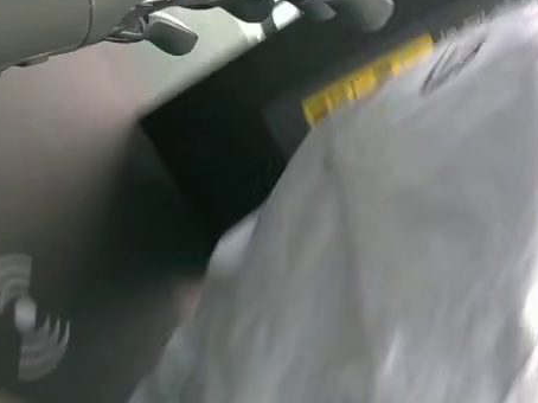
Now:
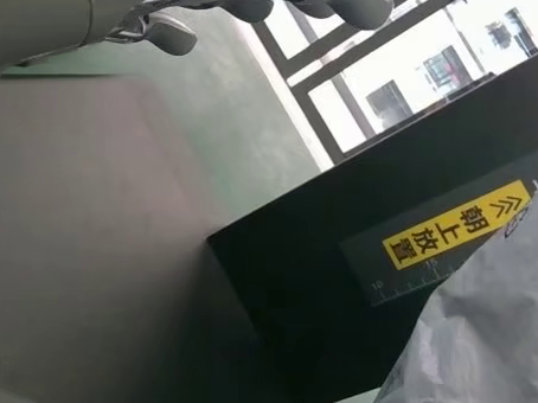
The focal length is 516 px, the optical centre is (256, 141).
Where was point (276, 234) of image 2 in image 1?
[200, 102]
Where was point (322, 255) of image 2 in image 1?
[244, 120]
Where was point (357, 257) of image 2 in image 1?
[276, 120]
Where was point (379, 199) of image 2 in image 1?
[297, 61]
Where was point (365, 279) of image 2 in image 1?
[284, 141]
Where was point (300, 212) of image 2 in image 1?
[222, 79]
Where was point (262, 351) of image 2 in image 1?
[190, 218]
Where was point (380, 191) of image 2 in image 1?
[299, 53]
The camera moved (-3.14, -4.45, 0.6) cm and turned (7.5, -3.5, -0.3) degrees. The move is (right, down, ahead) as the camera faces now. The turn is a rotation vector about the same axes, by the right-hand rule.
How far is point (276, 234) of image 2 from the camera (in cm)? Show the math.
Match in image 1: (200, 102)
Lens distortion: small
Without the rotation = (200, 102) rotated by (-7.5, 3.5, 0.3) degrees = (232, 169)
Parallax in y = 169 - 234 = -65 px
Pixels from centre = 169 - 141 = 28 px
Depth = (focal length * move down - pixels from centre * move ahead) / parallax = (516 * (-4.45) - 28 * 0.6) / (-65) = (-2296.2 - 16.8) / (-65) = -2313 / (-65) = 35.6 cm
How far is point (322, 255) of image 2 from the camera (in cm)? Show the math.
Match in image 1: (244, 120)
Lens distortion: small
Without the rotation = (244, 120) rotated by (-7.5, 3.5, 0.3) degrees = (276, 188)
Parallax in y = 188 - 255 = -67 px
Pixels from centre = 188 - 141 = 47 px
Depth = (focal length * move down - pixels from centre * move ahead) / parallax = (516 * (-4.45) - 47 * 0.6) / (-67) = (-2296.2 - 28.2) / (-67) = -2324.4 / (-67) = 34.7 cm
